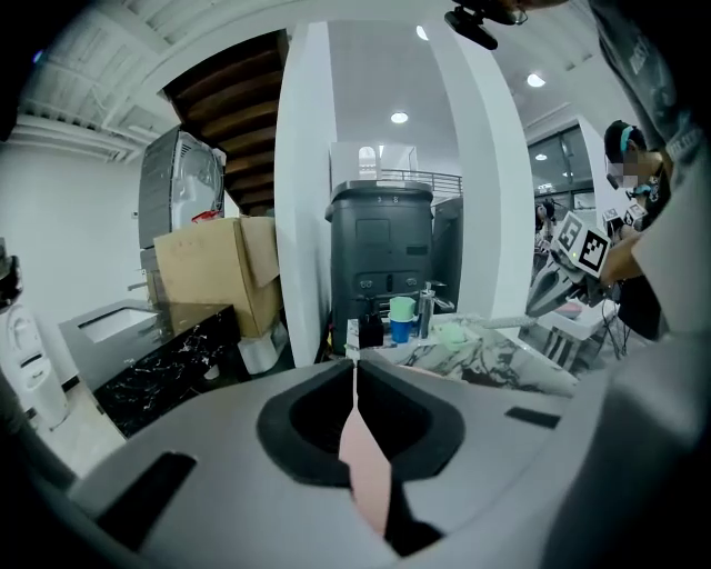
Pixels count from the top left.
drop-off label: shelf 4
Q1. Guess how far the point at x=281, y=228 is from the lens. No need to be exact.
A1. 683 mm.

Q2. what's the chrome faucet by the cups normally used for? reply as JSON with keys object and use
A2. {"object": "faucet", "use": "dispensing and controlling running water"}

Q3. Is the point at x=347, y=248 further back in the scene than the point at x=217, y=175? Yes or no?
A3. No.

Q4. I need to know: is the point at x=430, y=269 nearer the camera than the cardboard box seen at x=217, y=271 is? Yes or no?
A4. No.

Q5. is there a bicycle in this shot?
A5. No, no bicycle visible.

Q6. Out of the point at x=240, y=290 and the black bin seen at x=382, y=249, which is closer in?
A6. The point at x=240, y=290.

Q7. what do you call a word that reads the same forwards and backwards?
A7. It's called a palindrome.

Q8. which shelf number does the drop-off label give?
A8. Shelf 4

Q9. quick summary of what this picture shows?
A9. A fisheye gripper view of a bright white indoor space with a marble-look counter, cups, a large dark bin, a cardboard box, dark stairs and a person wearing a headset on the right.

